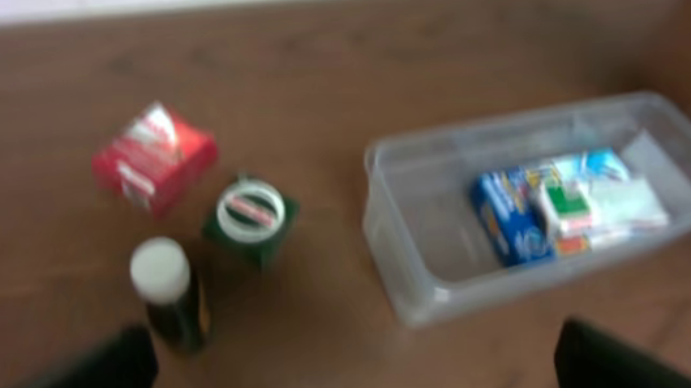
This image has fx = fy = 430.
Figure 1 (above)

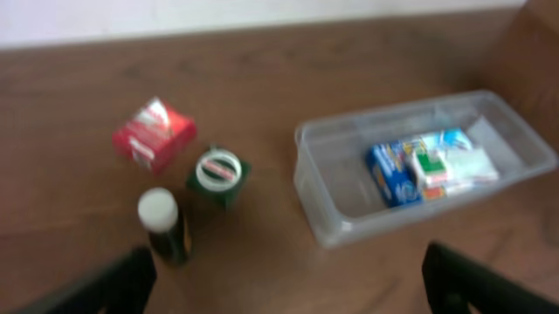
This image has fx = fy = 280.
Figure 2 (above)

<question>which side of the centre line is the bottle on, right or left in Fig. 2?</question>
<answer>left</answer>
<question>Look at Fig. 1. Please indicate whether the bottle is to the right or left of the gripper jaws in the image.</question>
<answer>left</answer>
